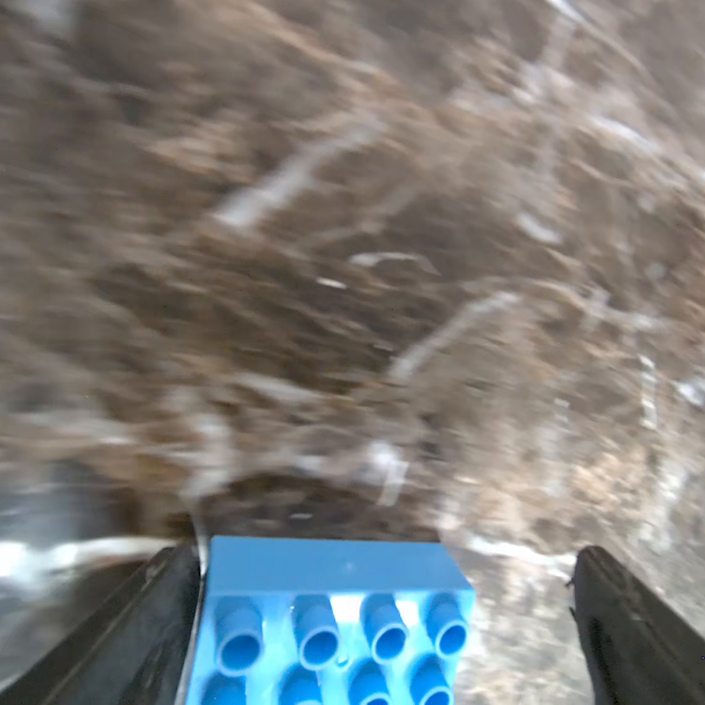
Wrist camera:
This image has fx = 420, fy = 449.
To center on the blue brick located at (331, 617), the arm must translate left.
